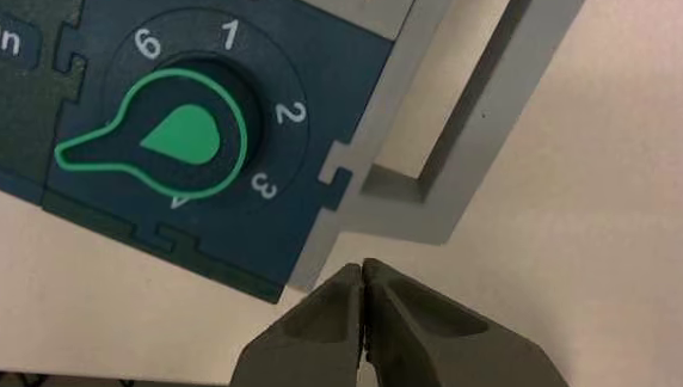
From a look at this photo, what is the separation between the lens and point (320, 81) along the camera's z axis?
16.5 cm

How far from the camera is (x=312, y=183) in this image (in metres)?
0.179

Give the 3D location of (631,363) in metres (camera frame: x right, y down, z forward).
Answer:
(0.173, 0.102, 0.307)

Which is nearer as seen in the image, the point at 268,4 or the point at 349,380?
the point at 349,380

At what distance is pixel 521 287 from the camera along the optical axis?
0.294m

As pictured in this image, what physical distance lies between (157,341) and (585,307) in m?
0.264

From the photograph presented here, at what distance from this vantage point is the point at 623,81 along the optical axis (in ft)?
0.821

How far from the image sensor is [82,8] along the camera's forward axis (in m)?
0.164

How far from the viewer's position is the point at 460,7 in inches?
9.53

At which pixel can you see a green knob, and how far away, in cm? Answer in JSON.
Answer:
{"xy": [157, 136], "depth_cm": 16.0}

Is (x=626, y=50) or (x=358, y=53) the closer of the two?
(x=358, y=53)

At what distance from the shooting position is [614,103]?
0.834 feet

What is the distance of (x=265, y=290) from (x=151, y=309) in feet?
0.503

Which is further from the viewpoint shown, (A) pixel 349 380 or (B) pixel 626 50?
(B) pixel 626 50

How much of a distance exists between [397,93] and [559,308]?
198mm

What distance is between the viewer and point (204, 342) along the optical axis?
0.325m

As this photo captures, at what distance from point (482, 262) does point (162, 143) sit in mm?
196

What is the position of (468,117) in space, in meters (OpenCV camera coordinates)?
(0.045, -0.027, 0.179)
